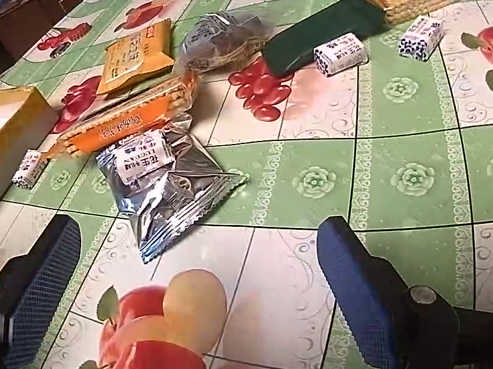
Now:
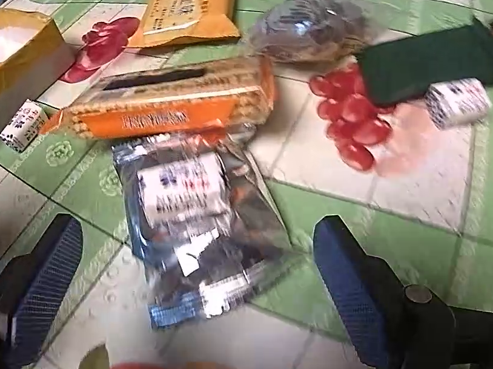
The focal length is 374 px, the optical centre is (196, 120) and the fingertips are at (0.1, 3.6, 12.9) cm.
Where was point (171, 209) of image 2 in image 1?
[135, 165]
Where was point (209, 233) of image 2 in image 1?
[164, 176]
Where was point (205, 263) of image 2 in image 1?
[166, 196]
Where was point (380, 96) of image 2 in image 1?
[278, 70]
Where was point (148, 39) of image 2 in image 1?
[109, 85]
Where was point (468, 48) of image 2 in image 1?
[343, 14]
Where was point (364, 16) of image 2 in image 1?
[256, 18]
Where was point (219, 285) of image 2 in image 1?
[179, 211]
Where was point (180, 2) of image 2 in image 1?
[128, 53]
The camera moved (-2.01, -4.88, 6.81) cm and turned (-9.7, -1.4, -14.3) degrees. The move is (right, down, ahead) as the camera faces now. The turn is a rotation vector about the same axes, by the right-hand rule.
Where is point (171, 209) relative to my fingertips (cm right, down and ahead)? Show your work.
Match in image 1: (135, 165)
Lens distortion: small
Corrected for the turn = (135, 165) rotated by (9.7, 1.4, 14.3) degrees = (143, 87)
Shift in y = 87 - 209 = -122 px
Pixels from centre = 87 - 120 = -33 px
Depth = (focal length * move down - pixels from centre * move ahead) / shift = (374 * (-4.88) - (-33) * 6.81) / (-122) = (-1825.12 - (-224.73)) / (-122) = -1600.39 / (-122) = 13.1 cm
Right of the camera = (x - centre x) * depth / focal length = (171 - 196) * 13.1 / 374 = -0.9 cm
Down from the camera = (y - centre y) * depth / focal length = (209 - 120) * 13.1 / 374 = 3.1 cm
From the fingertips = (right, down, depth) - fingertips = (-0.9, 3.1, 13.1) - (0.1, 3.6, 12.9) = (-1.0, -0.5, 0.2) cm
Between the fingers? yes
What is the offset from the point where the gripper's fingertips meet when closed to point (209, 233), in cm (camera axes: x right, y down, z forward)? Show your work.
Match in image 1: (164, 176)
Lens distortion: small
Corrected for the turn = (164, 176) rotated by (9.7, 1.4, 14.3) degrees = (168, 104)
Shift in y = 104 - 233 = -129 px
Pixels from centre = 104 - 120 = -16 px
Depth = (focal length * move down - pixels from centre * move ahead) / shift = (374 * (-4.88) - (-16) * 6.81) / (-129) = (-1825.12 - (-108.96)) / (-129) = -1716.16 / (-129) = 13.3 cm
Right of the camera ≈ 0.5 cm
Down from the camera ≈ 4.2 cm
From the fingertips = (right, down, depth) - fingertips = (0.5, 4.2, 13.3) - (0.1, 3.6, 12.9) = (0.4, 0.6, 0.4) cm
Between the fingers? yes
